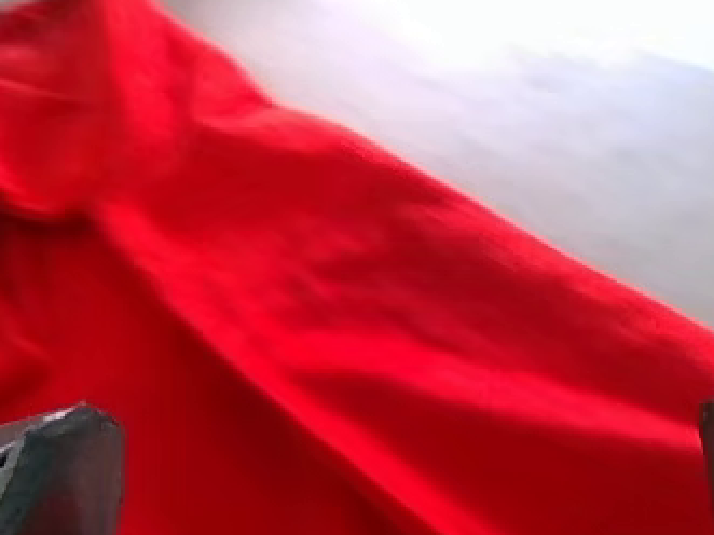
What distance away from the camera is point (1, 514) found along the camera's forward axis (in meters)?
0.07

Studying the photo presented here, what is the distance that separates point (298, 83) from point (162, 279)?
9.3cm

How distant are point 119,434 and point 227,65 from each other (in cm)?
19.0

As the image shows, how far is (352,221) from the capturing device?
21.3 cm

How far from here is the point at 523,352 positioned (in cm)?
17.8

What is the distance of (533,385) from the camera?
171 millimetres

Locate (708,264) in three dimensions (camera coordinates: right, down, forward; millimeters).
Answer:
(79, -1, 192)

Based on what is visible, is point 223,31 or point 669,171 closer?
point 669,171

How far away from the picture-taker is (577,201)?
0.21m

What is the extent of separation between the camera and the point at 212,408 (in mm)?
186

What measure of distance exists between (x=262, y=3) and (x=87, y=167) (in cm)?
10.3

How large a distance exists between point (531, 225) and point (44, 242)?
0.438 feet

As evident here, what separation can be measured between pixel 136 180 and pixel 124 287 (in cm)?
3.7

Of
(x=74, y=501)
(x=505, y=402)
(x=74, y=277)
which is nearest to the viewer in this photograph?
(x=74, y=501)

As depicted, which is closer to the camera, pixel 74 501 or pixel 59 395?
pixel 74 501

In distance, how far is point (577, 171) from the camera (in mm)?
220

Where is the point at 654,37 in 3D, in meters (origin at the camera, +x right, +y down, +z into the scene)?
(0.087, -0.067, 0.252)

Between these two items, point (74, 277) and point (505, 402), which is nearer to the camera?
point (505, 402)

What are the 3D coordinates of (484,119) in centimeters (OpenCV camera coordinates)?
(3.6, -4.1, 24.2)

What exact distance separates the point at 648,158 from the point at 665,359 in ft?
0.23

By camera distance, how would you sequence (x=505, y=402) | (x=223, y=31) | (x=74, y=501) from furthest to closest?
1. (x=223, y=31)
2. (x=505, y=402)
3. (x=74, y=501)

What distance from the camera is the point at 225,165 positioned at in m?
0.23

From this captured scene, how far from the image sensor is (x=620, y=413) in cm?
16.1
